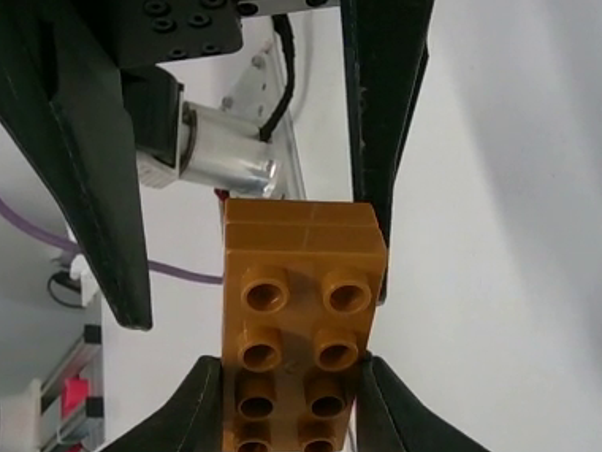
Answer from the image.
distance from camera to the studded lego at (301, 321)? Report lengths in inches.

~5.0 in

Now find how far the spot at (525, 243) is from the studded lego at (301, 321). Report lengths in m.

~0.231 m

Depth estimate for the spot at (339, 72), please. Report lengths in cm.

~50.0 cm

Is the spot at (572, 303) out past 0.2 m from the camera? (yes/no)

yes

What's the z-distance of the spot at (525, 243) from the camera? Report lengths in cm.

~32.6 cm

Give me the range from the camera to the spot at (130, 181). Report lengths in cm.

~17.4 cm

